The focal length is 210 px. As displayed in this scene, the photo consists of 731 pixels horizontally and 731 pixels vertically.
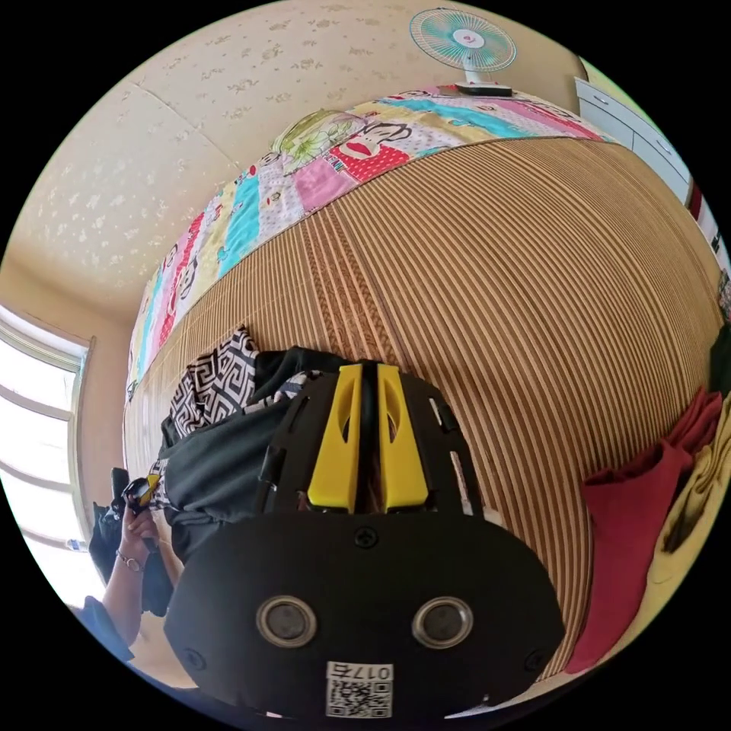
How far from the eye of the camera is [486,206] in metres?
0.185

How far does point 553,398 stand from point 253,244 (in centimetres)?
51.4

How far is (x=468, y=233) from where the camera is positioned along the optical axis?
0.614 feet

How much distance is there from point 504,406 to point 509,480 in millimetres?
58

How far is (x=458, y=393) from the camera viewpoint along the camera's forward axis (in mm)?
161

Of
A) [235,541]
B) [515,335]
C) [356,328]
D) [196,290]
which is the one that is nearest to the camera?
[235,541]

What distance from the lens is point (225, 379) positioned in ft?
0.856

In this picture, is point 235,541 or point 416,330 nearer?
point 235,541

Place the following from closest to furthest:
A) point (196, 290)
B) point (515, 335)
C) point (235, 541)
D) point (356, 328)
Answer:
point (235, 541) < point (515, 335) < point (356, 328) < point (196, 290)

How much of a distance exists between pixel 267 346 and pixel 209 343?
0.162 metres

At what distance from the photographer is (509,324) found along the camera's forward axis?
0.510ft

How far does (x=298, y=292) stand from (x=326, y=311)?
6.1 cm

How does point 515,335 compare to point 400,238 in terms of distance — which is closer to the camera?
point 515,335

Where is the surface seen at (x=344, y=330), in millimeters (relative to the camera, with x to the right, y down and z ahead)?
(-23, -45, 217)

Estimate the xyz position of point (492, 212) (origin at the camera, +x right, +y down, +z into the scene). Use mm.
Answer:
(146, -186, 181)

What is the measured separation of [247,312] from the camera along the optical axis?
0.950 feet

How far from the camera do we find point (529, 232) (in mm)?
160

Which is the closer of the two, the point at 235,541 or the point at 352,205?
the point at 235,541

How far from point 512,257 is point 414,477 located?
22.0 cm

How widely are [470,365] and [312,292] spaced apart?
0.197 meters

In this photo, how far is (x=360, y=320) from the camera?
211 mm

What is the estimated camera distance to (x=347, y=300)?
0.224 metres

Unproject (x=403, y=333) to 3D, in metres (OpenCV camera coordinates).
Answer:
(0.034, -0.037, 0.191)
